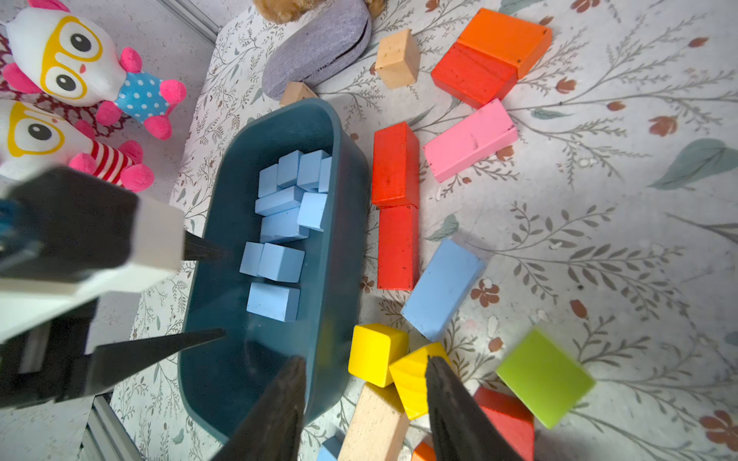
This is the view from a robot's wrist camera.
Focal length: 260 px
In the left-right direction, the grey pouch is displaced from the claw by 5.2cm left.
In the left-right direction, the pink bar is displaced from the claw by 7.3cm right.
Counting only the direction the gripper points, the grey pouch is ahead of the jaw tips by 26.3cm.
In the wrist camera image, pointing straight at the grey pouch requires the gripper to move up.
